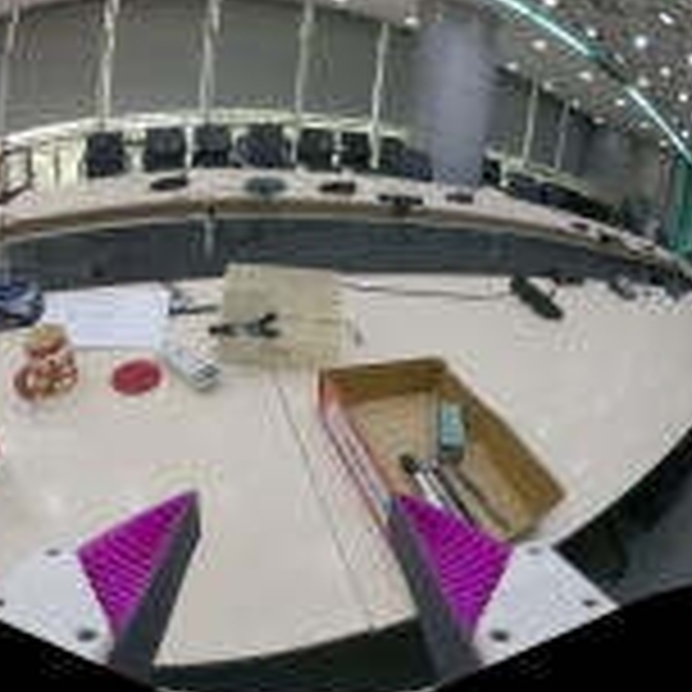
Estimate the camera's range to the worktop at [243, 457].
=> Depth: 0.51 m.
What depth does the camera see the open cardboard box at [425, 434] at?
=> 0.60 m from the camera.
How far apart are the open cardboard box at [425, 434] and the spot at [243, 25] in real space, point to point?
=> roughly 5.66 m
